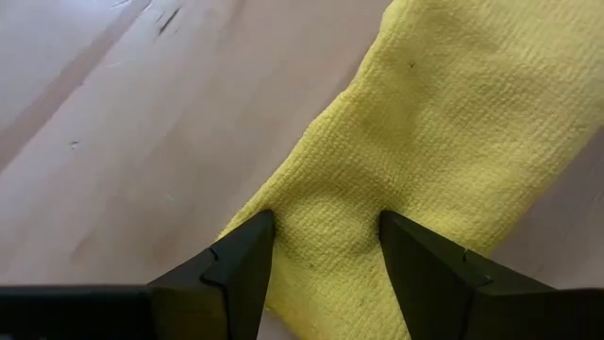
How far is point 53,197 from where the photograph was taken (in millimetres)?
114

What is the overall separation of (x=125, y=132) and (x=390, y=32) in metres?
0.106

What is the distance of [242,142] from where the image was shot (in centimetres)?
11.6

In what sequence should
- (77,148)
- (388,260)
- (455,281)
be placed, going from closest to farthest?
(455,281)
(388,260)
(77,148)

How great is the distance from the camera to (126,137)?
0.385 feet

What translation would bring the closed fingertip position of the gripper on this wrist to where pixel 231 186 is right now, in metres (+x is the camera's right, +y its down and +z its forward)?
(-0.037, -0.014, 0.004)

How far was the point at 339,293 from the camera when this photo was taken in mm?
104

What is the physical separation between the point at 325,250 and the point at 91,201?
8.9 centimetres

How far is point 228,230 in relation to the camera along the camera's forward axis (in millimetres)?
105

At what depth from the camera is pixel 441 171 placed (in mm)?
109

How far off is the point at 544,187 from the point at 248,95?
0.109 m

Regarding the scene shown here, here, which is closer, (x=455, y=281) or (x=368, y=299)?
(x=455, y=281)

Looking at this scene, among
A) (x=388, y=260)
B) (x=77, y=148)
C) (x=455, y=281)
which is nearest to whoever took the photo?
(x=455, y=281)

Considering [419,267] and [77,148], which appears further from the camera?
[77,148]

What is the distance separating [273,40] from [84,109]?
0.261 ft

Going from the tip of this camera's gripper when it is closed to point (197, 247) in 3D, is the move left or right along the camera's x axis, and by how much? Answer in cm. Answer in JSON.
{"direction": "left", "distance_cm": 4.8}

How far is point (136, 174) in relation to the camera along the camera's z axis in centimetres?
11.5

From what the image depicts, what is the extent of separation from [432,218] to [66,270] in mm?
132

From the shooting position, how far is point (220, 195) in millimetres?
113

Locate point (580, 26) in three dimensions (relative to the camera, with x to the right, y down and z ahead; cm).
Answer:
(9.5, -5.0, 10.4)

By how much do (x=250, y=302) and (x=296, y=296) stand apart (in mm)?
32

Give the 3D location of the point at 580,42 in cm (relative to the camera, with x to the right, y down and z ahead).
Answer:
(9.4, -4.4, 10.3)

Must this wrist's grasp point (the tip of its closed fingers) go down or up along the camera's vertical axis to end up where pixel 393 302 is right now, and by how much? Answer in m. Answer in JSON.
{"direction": "down", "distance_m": 0.024}

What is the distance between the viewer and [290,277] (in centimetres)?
10.6

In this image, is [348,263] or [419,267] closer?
[419,267]

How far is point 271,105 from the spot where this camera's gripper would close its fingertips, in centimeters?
5.1

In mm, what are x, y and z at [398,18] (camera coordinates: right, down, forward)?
(34, -55, 108)
